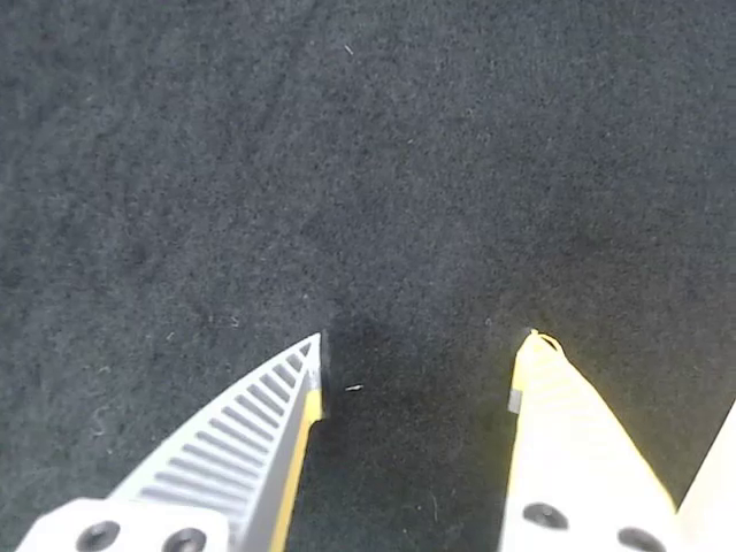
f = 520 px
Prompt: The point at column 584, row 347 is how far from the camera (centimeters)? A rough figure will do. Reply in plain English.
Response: The camera sees the point at column 584, row 347 at a depth of 15 cm.

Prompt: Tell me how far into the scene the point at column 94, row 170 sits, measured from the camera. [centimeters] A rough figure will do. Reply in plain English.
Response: In camera coordinates, the point at column 94, row 170 has a depth of 14 cm.

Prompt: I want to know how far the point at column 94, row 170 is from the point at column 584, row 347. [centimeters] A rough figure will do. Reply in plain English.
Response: Going straight from the point at column 94, row 170 to the point at column 584, row 347 covers 14 cm.

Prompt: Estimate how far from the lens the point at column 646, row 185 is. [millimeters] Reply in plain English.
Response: The distance from the camera to the point at column 646, row 185 is 157 mm.

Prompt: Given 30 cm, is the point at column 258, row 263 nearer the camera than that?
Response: Yes.

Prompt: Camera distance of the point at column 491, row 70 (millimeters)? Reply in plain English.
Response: Seen from the camera, the point at column 491, row 70 lies at a depth of 155 mm.

